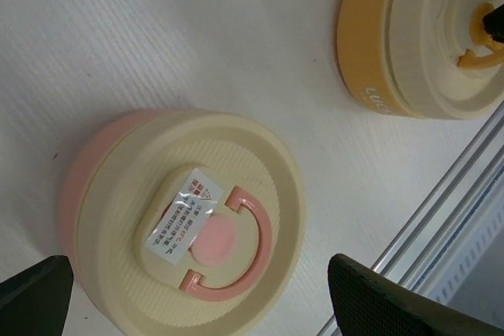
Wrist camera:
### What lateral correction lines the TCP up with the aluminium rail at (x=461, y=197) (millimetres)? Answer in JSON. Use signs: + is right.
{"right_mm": 260}

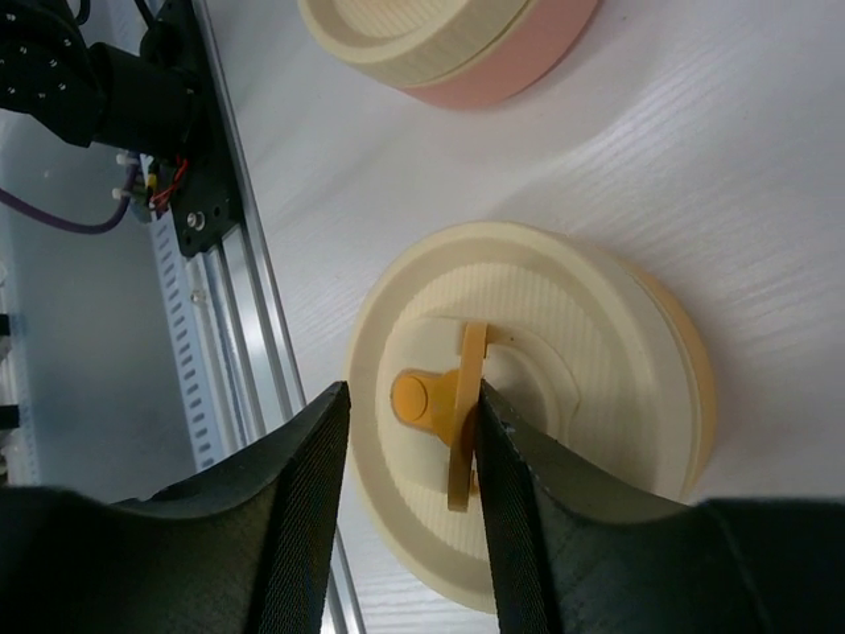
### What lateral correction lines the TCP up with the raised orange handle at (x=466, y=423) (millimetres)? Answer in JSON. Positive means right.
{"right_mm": 16}

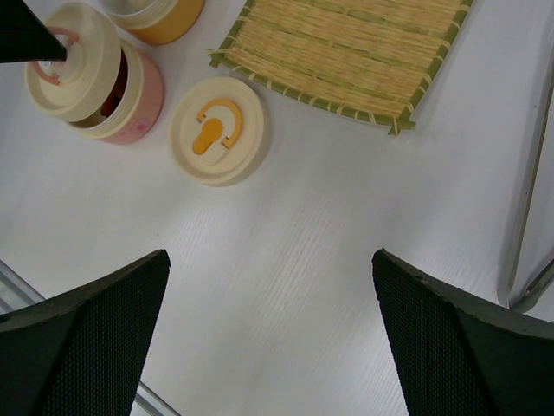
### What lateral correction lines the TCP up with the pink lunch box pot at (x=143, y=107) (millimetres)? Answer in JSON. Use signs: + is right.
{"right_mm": -141}

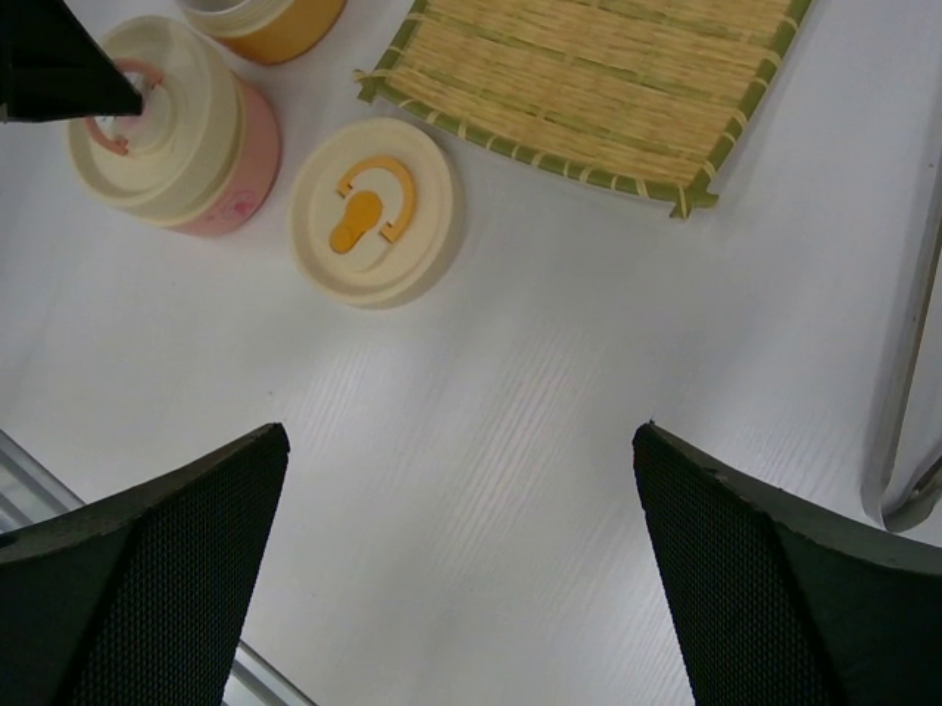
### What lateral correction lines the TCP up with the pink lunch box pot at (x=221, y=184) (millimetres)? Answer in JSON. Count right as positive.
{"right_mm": -150}

